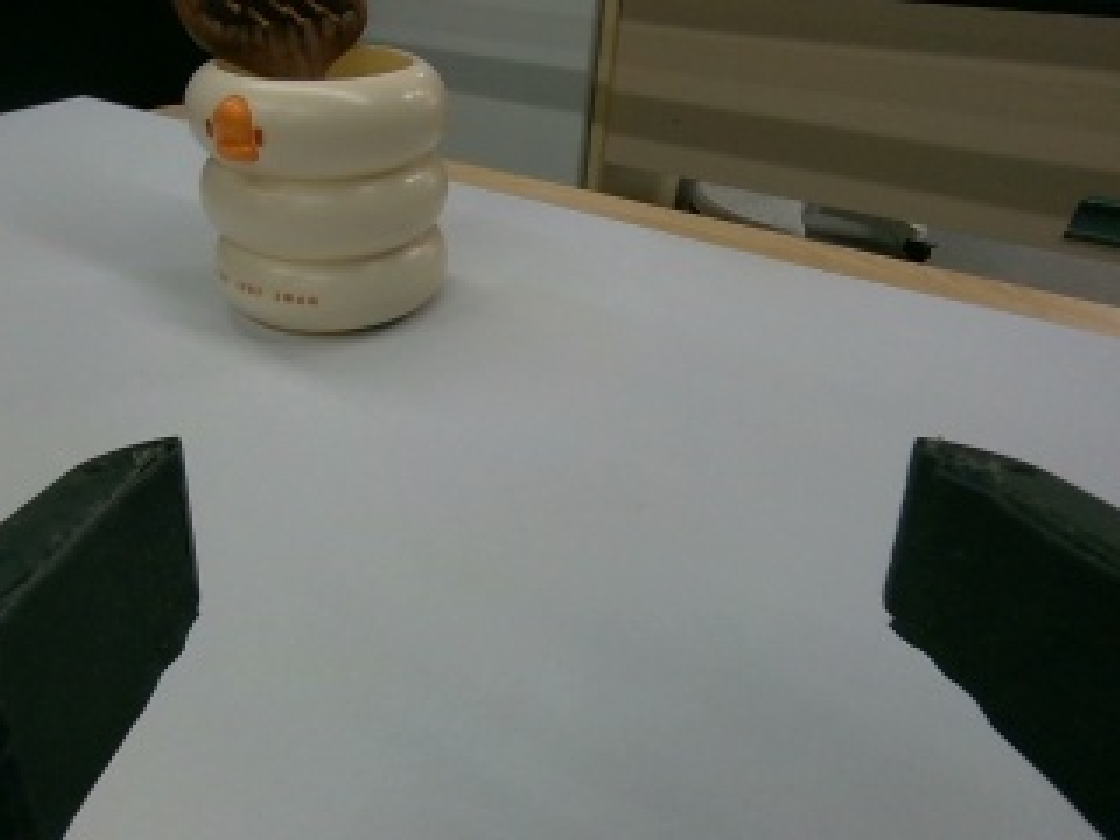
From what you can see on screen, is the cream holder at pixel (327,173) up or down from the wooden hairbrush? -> down
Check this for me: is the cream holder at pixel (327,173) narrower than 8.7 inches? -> yep
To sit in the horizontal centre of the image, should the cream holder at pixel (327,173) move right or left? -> right
